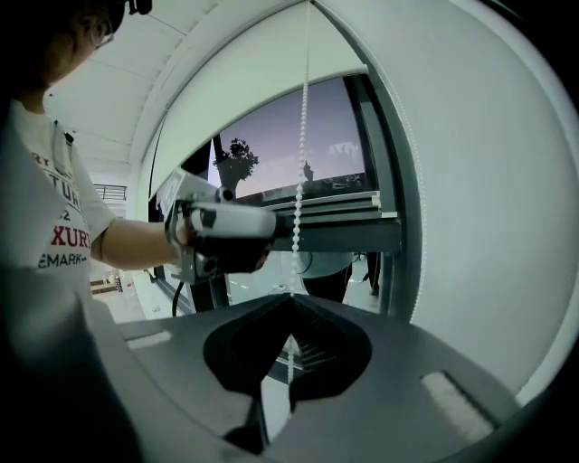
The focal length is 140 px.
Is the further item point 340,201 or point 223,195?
point 340,201

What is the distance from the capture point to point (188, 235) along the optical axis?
0.475ft

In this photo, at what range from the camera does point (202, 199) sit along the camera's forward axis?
13.8 centimetres

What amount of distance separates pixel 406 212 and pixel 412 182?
0.058m

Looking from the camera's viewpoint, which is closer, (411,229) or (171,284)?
(411,229)

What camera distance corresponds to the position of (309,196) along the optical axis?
0.352 m

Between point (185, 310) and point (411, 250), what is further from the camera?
point (185, 310)

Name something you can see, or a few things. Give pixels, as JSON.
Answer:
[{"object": "bead chain", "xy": [301, 163]}]

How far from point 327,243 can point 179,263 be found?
293 millimetres

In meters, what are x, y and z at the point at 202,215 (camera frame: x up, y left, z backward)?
(0.013, 0.095, -0.128)

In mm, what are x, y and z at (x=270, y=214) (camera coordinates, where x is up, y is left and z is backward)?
(12, 19, -118)

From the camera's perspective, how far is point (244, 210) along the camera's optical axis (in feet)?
0.393

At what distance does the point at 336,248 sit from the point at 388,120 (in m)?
0.307

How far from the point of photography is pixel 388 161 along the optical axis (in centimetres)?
23.8

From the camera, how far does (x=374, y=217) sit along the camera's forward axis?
0.260 metres

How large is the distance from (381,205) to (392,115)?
0.659ft

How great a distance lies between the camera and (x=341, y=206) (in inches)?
11.70

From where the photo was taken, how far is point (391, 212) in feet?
0.797
